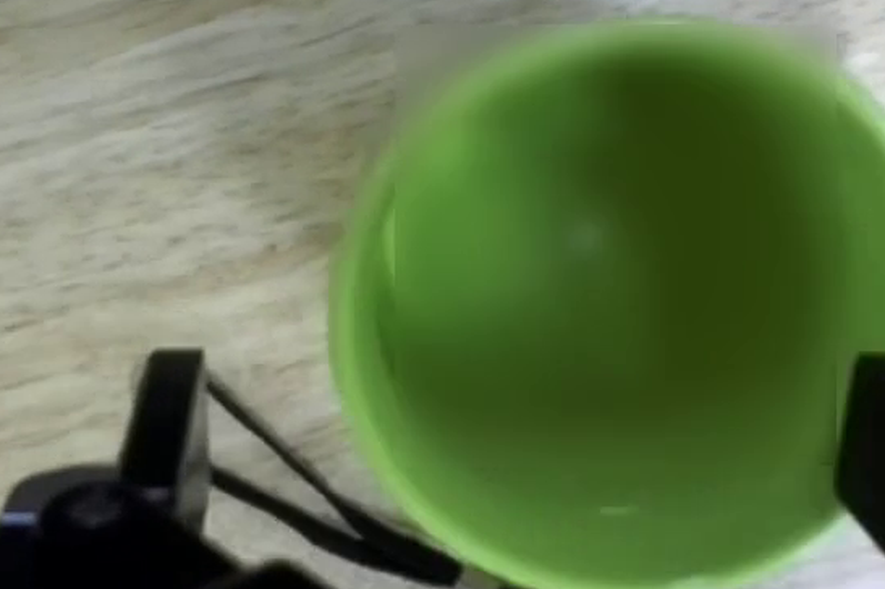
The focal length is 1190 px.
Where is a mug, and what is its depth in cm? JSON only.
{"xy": [659, 225], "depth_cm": 24.5}
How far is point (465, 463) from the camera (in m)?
0.206
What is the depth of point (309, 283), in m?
0.266
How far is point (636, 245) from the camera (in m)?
0.249
